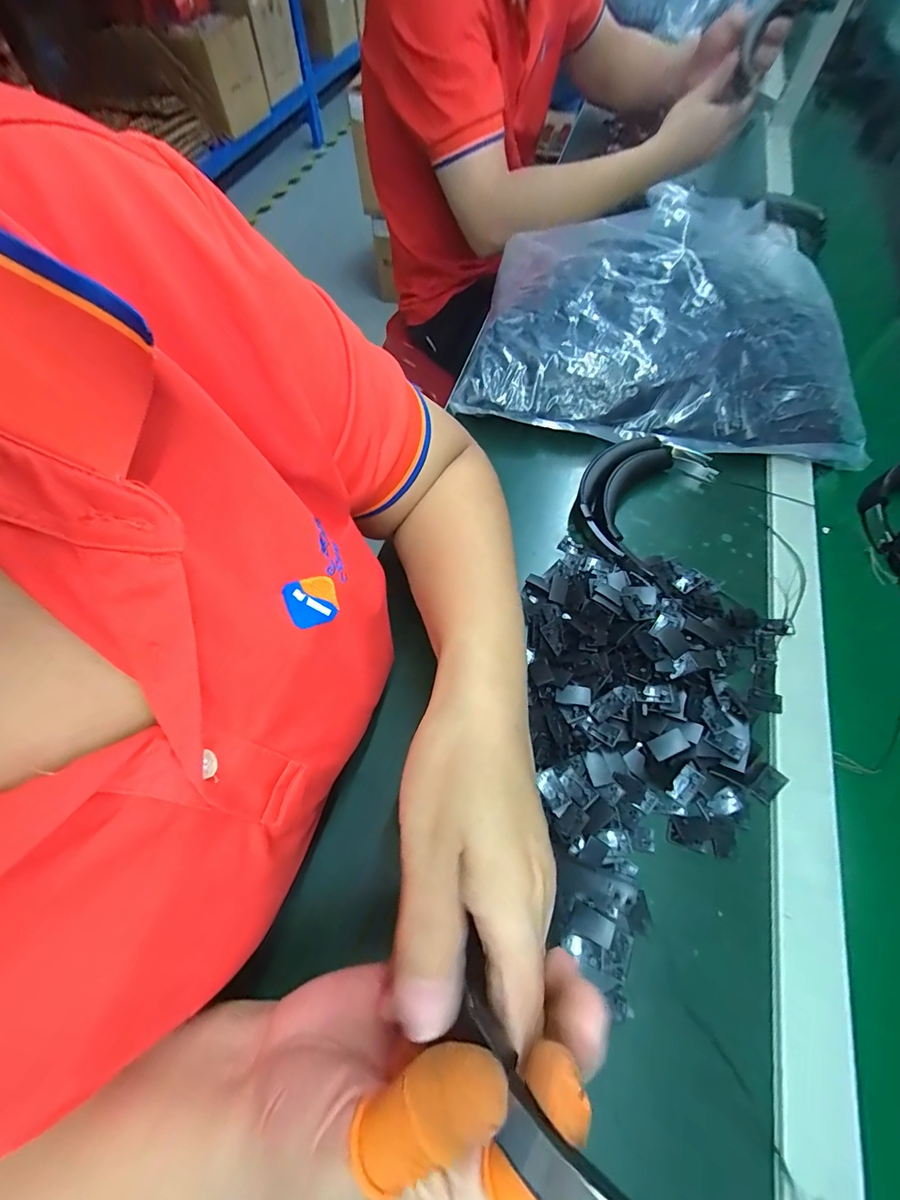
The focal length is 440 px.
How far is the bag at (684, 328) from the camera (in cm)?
47.8
